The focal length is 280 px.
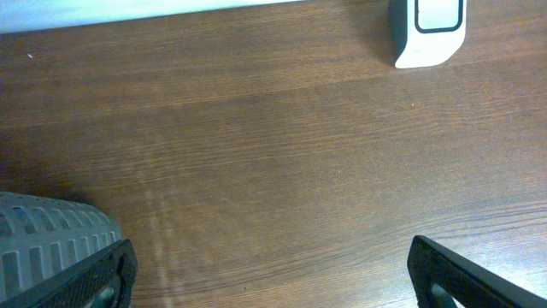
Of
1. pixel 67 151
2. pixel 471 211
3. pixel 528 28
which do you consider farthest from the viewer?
pixel 528 28

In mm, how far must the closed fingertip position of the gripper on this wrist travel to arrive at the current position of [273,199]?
315

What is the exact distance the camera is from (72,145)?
1.312 feet

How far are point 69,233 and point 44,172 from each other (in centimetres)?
18.6

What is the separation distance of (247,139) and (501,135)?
16.28 inches

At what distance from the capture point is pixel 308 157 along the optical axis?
0.422 m

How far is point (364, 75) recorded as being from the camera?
0.449 metres

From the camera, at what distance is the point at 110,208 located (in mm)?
390

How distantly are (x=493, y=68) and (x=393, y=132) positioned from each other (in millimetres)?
218

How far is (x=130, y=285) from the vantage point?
0.092 m

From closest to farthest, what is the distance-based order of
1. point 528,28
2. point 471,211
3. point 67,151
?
point 67,151 → point 471,211 → point 528,28

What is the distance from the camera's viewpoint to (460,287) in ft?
0.234

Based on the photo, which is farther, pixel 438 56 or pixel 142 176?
pixel 438 56

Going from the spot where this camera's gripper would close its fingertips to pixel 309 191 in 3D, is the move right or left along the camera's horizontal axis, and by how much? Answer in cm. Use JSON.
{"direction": "right", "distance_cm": 5.3}

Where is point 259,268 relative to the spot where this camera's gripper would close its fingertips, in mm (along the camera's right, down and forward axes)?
(-21, 127, 297)

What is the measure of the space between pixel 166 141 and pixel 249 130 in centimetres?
12.5

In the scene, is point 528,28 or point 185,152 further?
point 528,28

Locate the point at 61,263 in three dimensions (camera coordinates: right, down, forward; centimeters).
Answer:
(-18.5, 9.4, 23.7)

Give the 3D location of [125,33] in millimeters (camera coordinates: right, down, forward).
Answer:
(-235, -189, 431)

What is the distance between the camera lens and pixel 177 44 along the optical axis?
434 millimetres

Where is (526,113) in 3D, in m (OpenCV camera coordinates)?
(0.419, -0.069, 0.459)

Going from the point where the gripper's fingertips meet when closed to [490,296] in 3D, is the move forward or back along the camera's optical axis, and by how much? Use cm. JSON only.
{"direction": "back", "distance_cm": 3.3}

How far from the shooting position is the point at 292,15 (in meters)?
0.455

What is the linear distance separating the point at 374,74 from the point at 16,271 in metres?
0.477

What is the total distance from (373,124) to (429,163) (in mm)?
108

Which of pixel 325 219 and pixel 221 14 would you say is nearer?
pixel 325 219

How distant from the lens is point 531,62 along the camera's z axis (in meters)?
0.474
